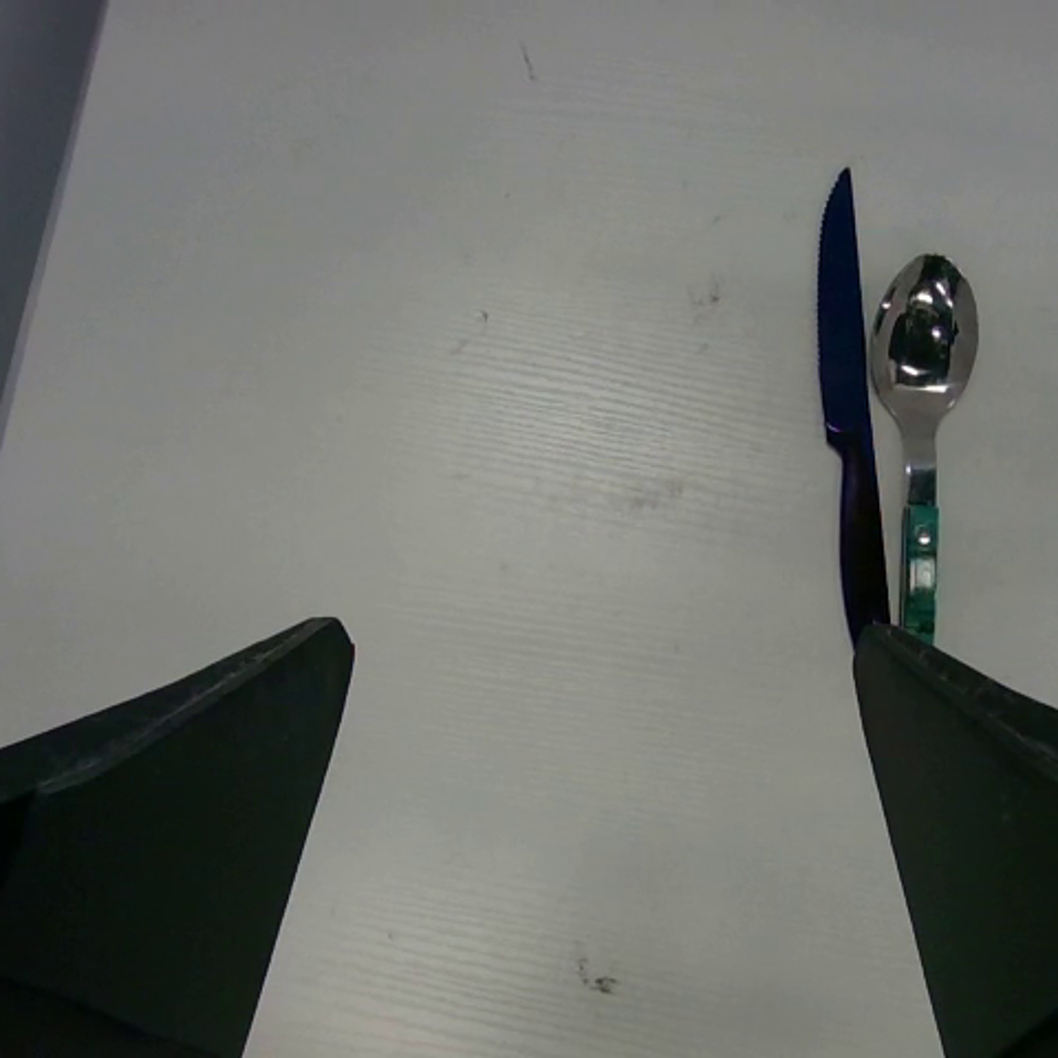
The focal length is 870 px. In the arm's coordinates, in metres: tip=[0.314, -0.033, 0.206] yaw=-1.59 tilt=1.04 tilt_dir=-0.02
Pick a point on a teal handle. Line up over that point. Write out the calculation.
Teal handle: at (922, 519)
Going straight down, the gripper lands at: (621, 662)
Offset right in the picture ≈ 0.116 m
Offset up in the picture ≈ 0.054 m
Picture right, in the arm's axes = (cos(yaw), sin(yaw)) = (cos(-1.59), sin(-1.59)) = (-0.019, -1.000)
Picture up, in the arm's axes = (-sin(yaw), cos(yaw)) = (1.000, -0.019)
Move = offset right × picture right + offset up × picture up = 0.116 × (-0.019, -1.000) + 0.054 × (1.000, -0.019) = (0.052, -0.117) m
Goal = tip + move = (0.314, -0.033) + (0.052, -0.117) = (0.366, -0.150) m
Distance to move = √(0.052² + (-0.117)²) = 0.128 m
Already lined up (within 0.02 m)? 0.128 ≥ 0.02, so no
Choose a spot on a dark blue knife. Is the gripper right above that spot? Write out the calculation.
Dark blue knife: at (840, 274)
Going straight down, the gripper lands at: (621, 662)
Offset right in the picture ≈ 0.089 m
Offset up in the picture ≈ 0.157 m
Picture right, in the arm's axes = (cos(yaw), sin(yaw)) = (cos(-1.59), sin(-1.59)) = (-0.019, -1.000)
Picture up, in the arm's axes = (-sin(yaw), cos(yaw)) = (1.000, -0.019)
Move = offset right × picture right + offset up × picture up = 0.089 × (-0.019, -1.000) + 0.157 × (1.000, -0.019) = (0.155, -0.092) m
Goal = tip + move = (0.314, -0.033) + (0.155, -0.092) = (0.469, -0.125) m
Distance to move = √(0.155² + (-0.092)²) = 0.180 m
Lined up (within 0.02 m)? 0.180 ≥ 0.02, so no
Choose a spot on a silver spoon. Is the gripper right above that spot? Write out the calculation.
Silver spoon: at (929, 320)
Going straight down, the gripper lands at: (621, 662)
Offset right in the picture ≈ 0.117 m
Offset up in the picture ≈ 0.127 m
Picture right, in the arm's axes = (cos(yaw), sin(yaw)) = (cos(-1.59), sin(-1.59)) = (-0.019, -1.000)
Picture up, in the arm's axes = (-sin(yaw), cos(yaw)) = (1.000, -0.019)
Move = offset right × picture right + offset up × picture up = 0.117 × (-0.019, -1.000) + 0.127 × (1.000, -0.019) = (0.125, -0.119) m
Goal = tip + move = (0.314, -0.033) + (0.125, -0.119) = (0.439, -0.152) m
Distance to move = √(0.125² + (-0.119)²) = 0.173 m
Lined up (within 0.02 m)? 0.173 ≥ 0.02, so no
